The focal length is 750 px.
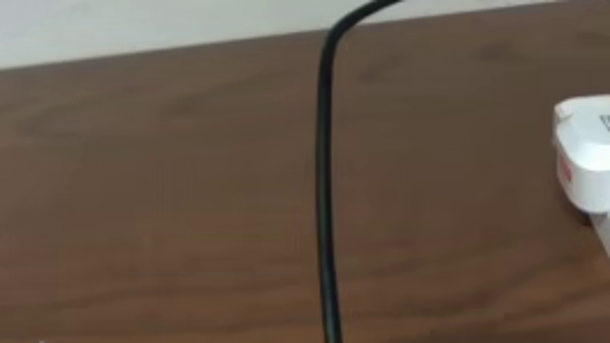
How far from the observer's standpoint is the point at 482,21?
0.58 metres

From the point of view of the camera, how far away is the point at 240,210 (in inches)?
16.80

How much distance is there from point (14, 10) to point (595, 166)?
0.49m

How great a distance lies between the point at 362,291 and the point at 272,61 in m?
0.27

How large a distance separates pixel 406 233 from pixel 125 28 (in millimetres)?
351

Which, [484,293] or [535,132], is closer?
[484,293]

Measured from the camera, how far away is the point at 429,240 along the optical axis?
37.4 cm

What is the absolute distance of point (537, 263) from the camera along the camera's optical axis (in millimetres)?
345

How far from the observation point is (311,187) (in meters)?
0.43

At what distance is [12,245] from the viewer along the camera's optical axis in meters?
0.44

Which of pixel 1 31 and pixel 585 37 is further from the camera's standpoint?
pixel 1 31

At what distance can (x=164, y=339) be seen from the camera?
356mm

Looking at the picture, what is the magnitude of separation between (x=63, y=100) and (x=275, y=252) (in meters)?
0.27

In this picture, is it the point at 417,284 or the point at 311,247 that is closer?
the point at 417,284

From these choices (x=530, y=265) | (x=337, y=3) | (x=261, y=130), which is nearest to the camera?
(x=530, y=265)

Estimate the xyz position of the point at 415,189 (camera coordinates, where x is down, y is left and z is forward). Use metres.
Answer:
(0.010, -0.062, 0.412)

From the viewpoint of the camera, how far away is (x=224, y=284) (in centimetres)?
37.9

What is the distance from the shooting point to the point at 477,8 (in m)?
0.60

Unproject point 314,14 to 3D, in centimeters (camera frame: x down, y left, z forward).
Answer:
(-12.9, -0.9, 61.6)

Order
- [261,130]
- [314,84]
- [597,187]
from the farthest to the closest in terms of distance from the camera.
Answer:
[314,84] → [261,130] → [597,187]

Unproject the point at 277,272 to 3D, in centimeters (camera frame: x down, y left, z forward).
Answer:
(4.9, 1.2, 37.8)

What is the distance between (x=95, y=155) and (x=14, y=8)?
194 mm

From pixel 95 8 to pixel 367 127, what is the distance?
274 mm
